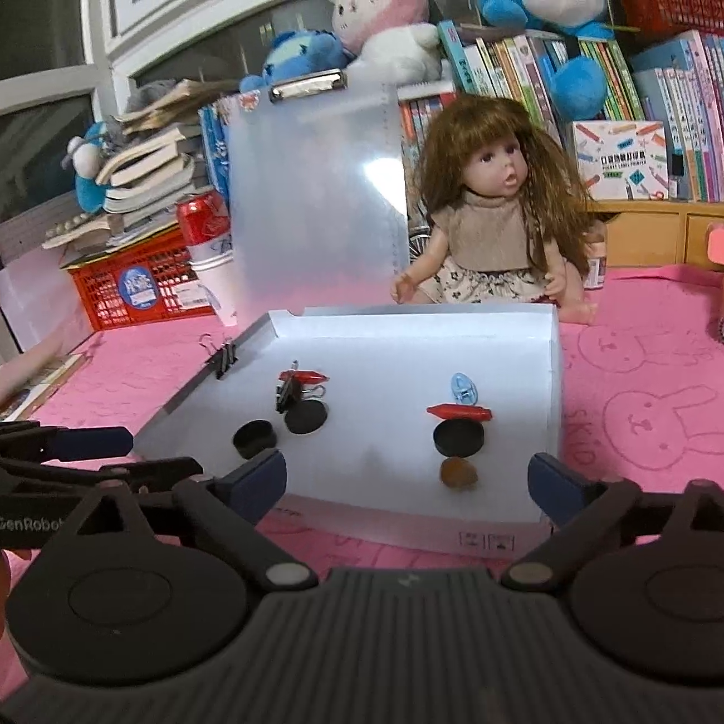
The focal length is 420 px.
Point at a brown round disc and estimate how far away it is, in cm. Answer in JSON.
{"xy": [457, 473], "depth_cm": 23.0}
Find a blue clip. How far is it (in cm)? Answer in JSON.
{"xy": [463, 388], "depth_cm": 30.6}
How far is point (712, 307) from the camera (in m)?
0.357
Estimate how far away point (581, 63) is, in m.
0.362
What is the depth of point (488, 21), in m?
0.389
